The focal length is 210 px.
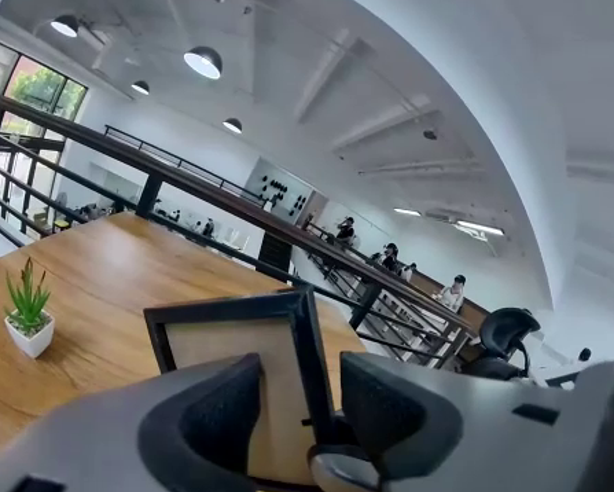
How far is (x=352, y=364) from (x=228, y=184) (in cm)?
598.0

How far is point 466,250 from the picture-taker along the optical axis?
4701 mm

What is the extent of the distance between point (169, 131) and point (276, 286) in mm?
6119

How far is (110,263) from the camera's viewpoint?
361mm

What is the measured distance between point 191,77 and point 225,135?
177.3 centimetres

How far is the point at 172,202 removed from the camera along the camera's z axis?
4786 mm

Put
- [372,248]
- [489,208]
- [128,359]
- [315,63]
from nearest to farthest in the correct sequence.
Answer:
[128,359] → [315,63] → [489,208] → [372,248]

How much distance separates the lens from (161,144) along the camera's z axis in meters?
4.571

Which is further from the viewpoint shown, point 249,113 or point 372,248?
point 372,248

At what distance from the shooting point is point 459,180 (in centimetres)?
368.9

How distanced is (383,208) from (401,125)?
2918mm

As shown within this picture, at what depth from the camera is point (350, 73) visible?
2.758m

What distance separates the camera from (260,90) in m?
4.291

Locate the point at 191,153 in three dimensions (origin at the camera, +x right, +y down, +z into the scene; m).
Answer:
(-3.108, -2.550, 4.922)

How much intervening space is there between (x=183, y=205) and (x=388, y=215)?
580.5cm

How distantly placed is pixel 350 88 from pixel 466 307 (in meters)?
5.545

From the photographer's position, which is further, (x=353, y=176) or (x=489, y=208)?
(x=353, y=176)

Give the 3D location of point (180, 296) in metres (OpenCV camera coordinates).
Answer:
(-0.291, 0.115, 0.423)

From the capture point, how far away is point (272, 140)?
5181mm

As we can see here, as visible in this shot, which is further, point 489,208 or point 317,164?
point 317,164

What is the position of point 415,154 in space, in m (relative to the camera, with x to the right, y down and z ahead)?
(2.303, -1.950, 3.946)

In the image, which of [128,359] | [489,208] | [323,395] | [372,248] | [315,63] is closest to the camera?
[323,395]

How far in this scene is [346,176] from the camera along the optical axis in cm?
576.7
